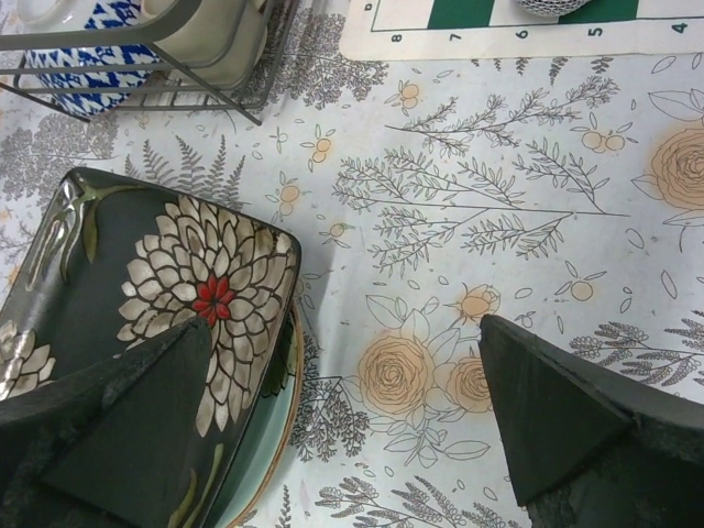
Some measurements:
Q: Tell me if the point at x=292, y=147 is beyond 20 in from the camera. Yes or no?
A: no
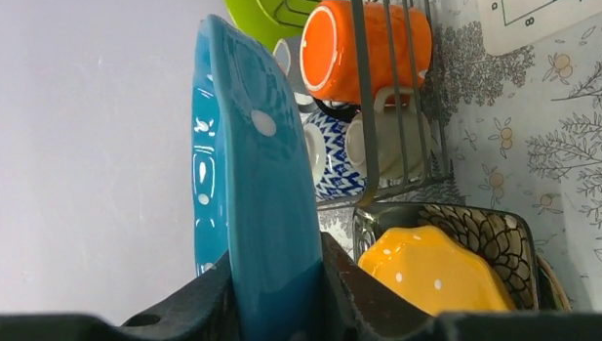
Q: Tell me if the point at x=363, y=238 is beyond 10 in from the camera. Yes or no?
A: yes
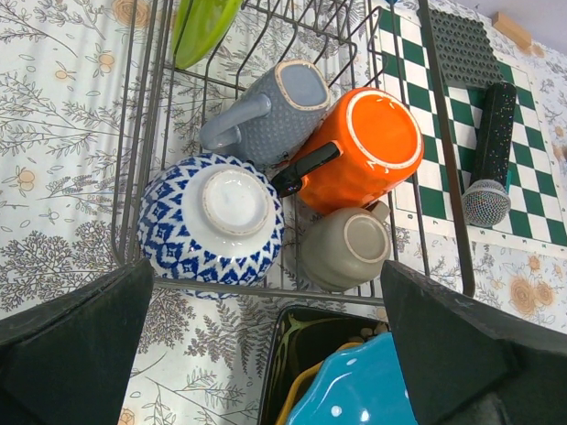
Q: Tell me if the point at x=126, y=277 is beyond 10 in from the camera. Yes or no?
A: no
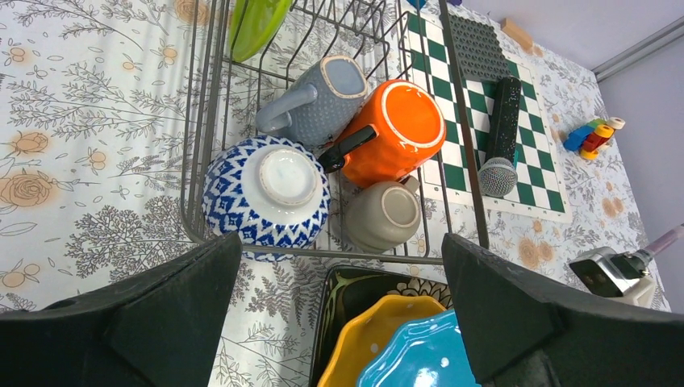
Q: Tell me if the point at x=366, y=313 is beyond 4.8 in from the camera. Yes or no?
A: yes
